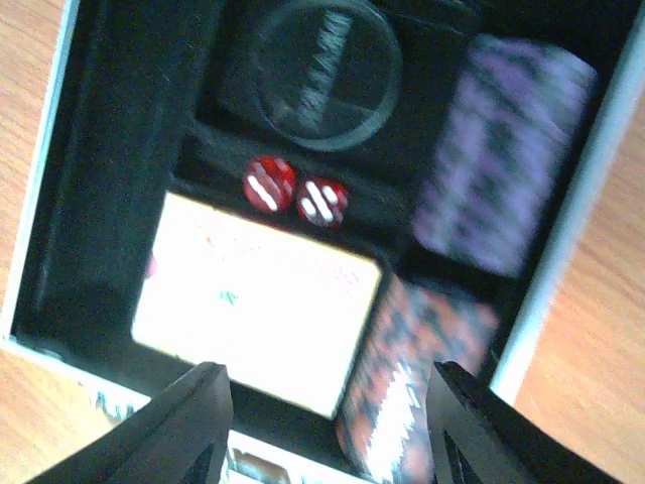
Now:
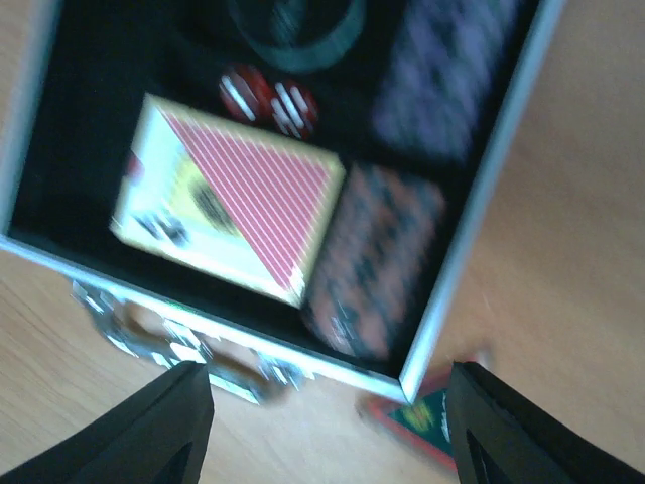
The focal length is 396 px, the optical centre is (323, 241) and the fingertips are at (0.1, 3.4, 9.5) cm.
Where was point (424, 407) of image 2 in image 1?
out of view
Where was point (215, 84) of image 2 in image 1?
[237, 172]
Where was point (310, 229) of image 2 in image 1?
[343, 340]
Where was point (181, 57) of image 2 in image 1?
[201, 144]
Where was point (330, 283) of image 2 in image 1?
[366, 402]
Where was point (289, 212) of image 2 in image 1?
[320, 320]
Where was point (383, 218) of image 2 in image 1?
[428, 340]
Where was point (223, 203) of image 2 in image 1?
[248, 306]
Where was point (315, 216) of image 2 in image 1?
[349, 325]
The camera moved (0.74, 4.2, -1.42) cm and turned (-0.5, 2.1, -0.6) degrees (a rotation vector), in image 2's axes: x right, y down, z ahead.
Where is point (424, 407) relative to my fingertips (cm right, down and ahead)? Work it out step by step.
In image 1: out of view, so can't triangulate
Estimated depth: about 19.2 cm
Right of the camera = (x - centre x) * depth / focal length = (424 - 323) * 19.2 / 396 = 4.9 cm
Down from the camera = (y - centre y) * depth / focal length = (407 - 241) * 19.2 / 396 = 8.0 cm
From the fingertips = (right, down, depth) - fingertips = (4.9, 8.0, 19.2) - (0.1, 3.4, 9.5) = (4.8, 4.6, 9.7) cm
Between the fingers? no
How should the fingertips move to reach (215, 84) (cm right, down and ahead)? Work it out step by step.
In image 1: (237, 172)
Lens distortion: small
Corrected for the turn = (237, 172) rotated by (0.5, -2.1, 0.6) degrees = (222, 167)
Parallax in y = 167 - 84 = 83 px
Pixels from centre = 167 - 241 = -74 px
Depth = (focal length * move down - pixels from centre * move ahead) / parallax = (396 * 4.2 - (-74) * (-1.42)) / 83 = (1663.2 - 105.08) / 83 = 1558.12 / 83 = 18.8 cm
Right of the camera = (x - centre x) * depth / focal length = (215 - 323) * 18.8 / 396 = -5.1 cm
Down from the camera = (y - centre y) * depth / focal length = (84 - 241) * 18.8 / 396 = -7.5 cm
From the fingertips = (right, down, depth) - fingertips = (-5.1, -7.5, 18.8) - (0.1, 3.4, 9.5) = (-5.2, -10.9, 9.3) cm
Between the fingers? no
